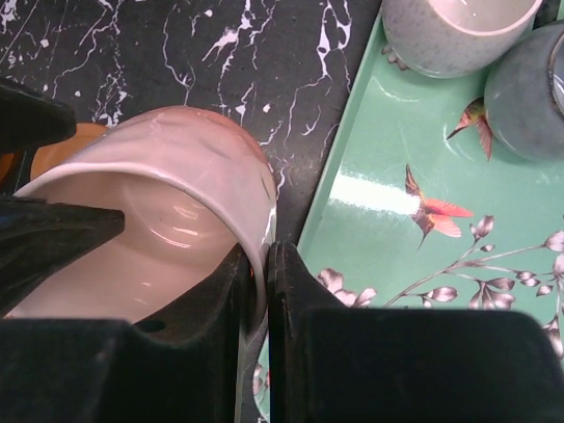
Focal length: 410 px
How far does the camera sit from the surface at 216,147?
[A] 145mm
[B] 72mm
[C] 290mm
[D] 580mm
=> A
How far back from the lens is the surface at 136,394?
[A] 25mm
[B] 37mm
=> B
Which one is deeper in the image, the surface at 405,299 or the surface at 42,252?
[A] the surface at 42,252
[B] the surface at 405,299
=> B
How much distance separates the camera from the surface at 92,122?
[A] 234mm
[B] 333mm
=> B
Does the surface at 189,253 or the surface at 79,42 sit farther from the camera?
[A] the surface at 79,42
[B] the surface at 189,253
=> A
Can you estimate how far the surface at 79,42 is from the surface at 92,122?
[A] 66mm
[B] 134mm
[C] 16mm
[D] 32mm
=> A
